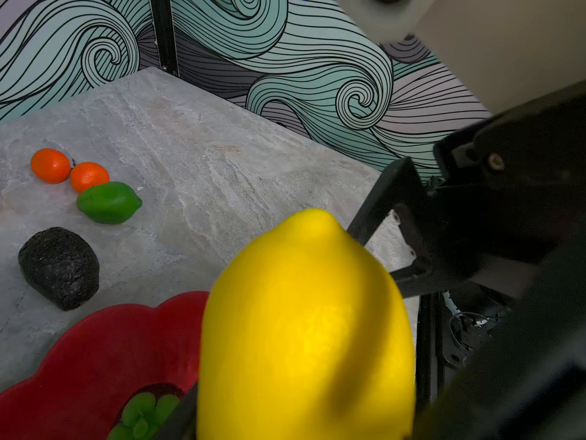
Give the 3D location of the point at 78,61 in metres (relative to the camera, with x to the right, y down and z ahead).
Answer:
(-0.418, -0.290, 0.500)

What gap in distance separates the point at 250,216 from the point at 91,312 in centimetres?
22.0

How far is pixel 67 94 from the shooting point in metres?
0.50

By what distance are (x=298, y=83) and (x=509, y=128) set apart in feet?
1.91

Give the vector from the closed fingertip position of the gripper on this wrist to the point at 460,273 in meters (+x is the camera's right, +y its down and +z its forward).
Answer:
(0.085, -0.028, 0.031)

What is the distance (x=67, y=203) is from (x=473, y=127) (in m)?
0.45

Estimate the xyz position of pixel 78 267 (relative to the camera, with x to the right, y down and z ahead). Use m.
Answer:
(-0.219, 0.046, 0.256)

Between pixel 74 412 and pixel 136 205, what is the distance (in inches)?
8.46

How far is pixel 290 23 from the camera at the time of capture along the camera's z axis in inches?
20.56

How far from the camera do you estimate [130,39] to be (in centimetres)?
57.4

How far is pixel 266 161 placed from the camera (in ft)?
1.60

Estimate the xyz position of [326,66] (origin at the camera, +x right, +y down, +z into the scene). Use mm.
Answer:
(73, -311, 545)

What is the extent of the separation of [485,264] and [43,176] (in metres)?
0.49

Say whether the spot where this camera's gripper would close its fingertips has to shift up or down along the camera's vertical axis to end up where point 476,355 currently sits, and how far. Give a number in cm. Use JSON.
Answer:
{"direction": "up", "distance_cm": 3.4}

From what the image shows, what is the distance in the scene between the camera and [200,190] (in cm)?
40.8

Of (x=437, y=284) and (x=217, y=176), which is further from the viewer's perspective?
(x=217, y=176)

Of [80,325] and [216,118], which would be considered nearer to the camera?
[80,325]

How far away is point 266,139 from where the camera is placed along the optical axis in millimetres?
535

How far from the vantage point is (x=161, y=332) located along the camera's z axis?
0.802 ft

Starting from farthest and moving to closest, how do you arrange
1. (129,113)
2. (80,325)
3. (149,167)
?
(129,113) > (149,167) > (80,325)

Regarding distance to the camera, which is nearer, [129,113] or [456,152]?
[456,152]

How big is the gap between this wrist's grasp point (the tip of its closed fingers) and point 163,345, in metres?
0.21

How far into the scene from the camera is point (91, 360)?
0.715 ft

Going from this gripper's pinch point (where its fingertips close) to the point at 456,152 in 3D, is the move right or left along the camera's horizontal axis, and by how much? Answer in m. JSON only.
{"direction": "right", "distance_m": 0.074}

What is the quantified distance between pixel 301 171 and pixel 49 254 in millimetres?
375

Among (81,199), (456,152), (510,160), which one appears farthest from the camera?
(81,199)

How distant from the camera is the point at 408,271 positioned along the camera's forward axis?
0.424 feet
